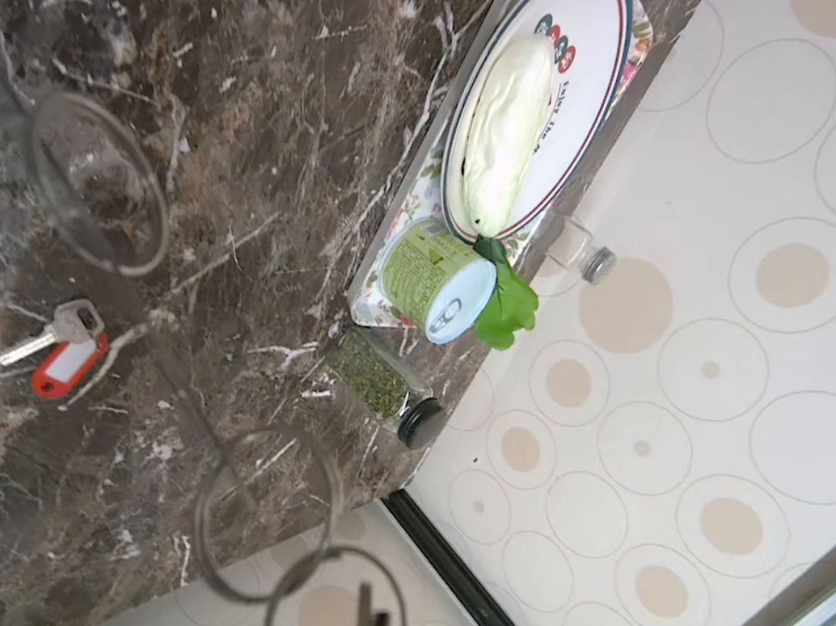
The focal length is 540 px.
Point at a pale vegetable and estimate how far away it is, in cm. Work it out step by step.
Location: (514, 96)
Edges: (472, 122), (535, 143)
Span in pixels = sqrt((535 - 472)**2 + (143 - 122)**2) = 66 px
True span ~ 4.6 cm
Depth = focal length * true span / span in pixels = 540 * 4.6 / 66 = 37.6 cm
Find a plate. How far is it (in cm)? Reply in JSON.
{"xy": [574, 8], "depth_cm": 38.3}
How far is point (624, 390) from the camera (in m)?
0.64
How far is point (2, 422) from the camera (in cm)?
30.7
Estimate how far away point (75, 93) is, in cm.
23.1
